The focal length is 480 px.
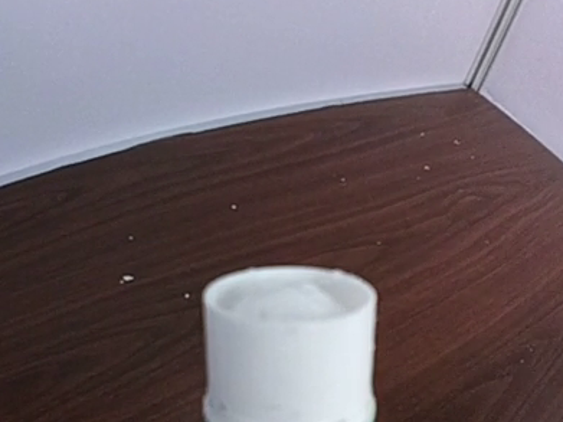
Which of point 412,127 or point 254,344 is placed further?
point 412,127

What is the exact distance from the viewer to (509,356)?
0.422m

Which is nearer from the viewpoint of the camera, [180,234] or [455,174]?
[180,234]

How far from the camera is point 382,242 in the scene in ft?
1.647

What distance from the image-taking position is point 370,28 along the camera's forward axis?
675 millimetres

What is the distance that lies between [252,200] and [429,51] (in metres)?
0.487

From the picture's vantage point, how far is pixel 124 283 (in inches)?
15.78

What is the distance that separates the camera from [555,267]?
1.767 feet

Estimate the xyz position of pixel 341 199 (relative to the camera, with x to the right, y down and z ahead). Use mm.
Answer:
(67, -13, 540)

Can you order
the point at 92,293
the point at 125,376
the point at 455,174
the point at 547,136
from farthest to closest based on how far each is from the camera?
the point at 547,136, the point at 455,174, the point at 92,293, the point at 125,376

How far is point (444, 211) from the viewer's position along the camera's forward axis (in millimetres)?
566

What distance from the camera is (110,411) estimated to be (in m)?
0.314

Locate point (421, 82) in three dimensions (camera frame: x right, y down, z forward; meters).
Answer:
(0.251, -0.237, 0.841)

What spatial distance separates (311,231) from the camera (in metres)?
0.492

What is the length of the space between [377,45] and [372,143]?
0.591 feet

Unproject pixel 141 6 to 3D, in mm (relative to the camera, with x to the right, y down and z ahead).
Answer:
(-143, -216, 465)

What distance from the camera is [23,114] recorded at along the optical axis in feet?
1.496

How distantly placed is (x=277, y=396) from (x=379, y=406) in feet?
1.133

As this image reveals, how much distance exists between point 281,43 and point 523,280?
414 millimetres

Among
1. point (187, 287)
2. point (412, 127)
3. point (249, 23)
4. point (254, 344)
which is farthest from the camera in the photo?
point (412, 127)

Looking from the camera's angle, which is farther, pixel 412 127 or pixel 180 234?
pixel 412 127

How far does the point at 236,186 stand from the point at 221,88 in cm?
15.2

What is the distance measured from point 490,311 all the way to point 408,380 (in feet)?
0.457
